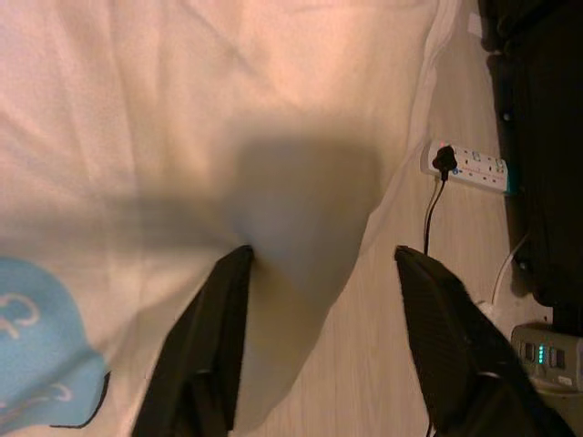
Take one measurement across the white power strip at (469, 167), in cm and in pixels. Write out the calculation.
True span ~ 6.2 cm
Edge pixels: (465, 183), (474, 151)
Apparent span = sqrt((474 - 465)**2 + (183 - 151)**2) = 33 px
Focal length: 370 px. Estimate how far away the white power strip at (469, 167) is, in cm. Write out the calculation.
Distance = focal length * true span / apparent span = 370 * 6.2 / 33 = 69.5 cm
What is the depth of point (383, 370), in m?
0.54
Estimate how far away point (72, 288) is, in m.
0.11
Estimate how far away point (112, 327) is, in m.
0.11
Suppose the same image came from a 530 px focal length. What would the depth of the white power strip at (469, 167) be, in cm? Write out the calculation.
Distance = focal length * true span / apparent span = 530 * 6.2 / 33 = 99.6 cm
